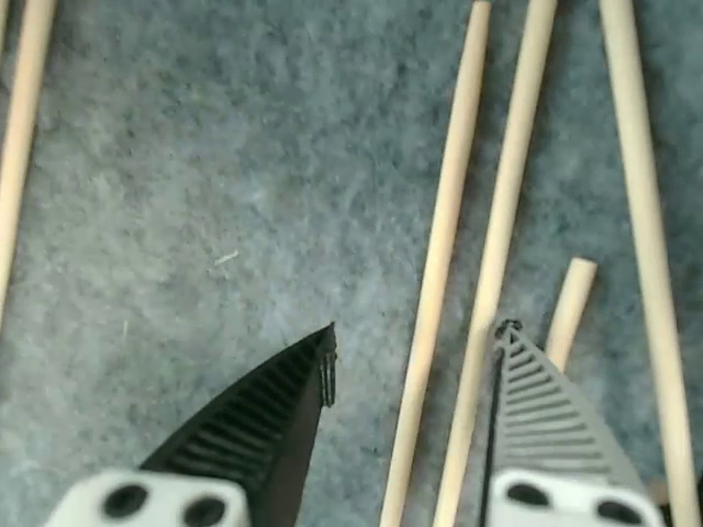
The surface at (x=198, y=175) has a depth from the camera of 129 millimeters.
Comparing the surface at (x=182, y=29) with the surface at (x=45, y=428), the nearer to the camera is the surface at (x=182, y=29).
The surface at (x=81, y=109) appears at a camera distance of 129 millimeters.
